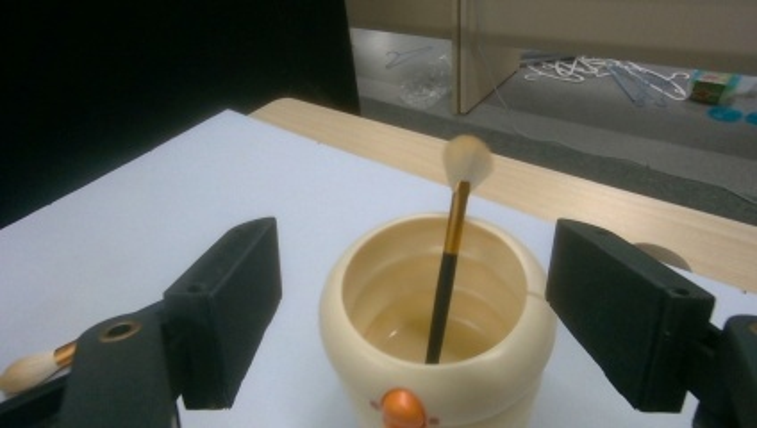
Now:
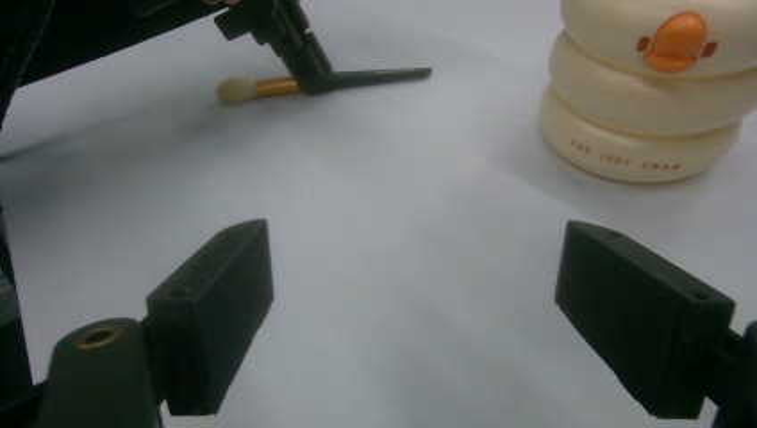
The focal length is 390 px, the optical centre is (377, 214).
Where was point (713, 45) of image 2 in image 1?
[435, 420]
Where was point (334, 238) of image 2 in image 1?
out of view
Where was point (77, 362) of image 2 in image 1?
on the gripper
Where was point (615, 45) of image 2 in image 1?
[356, 389]
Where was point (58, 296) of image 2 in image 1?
out of view
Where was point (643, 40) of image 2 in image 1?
[373, 404]
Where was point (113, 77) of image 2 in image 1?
out of view
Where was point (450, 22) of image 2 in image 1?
[296, 206]
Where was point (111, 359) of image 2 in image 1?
on the gripper
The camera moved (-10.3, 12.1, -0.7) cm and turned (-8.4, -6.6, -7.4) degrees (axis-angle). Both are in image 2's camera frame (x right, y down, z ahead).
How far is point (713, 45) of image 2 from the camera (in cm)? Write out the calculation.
Same point in image 1: (435, 420)
Lens distortion: small
Corrected for the turn = (435, 420) rotated by (8.4, 6.6, 7.4) degrees = (454, 363)
Disparity in y = 363 - 45 = 318 px
Pixels from centre = 363 - 214 = 149 px
Depth = (focal length * move down - pixels from centre * move ahead) / disparity = (390 * 12.1 - 149 * (-0.7)) / 318 = (4719 - (-104.3)) / 318 = 4823.3 / 318 = 15.2 cm
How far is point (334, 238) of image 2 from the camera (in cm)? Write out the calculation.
Same point in image 1: out of view, so can't triangulate
Estimated depth ~ 22.0 cm
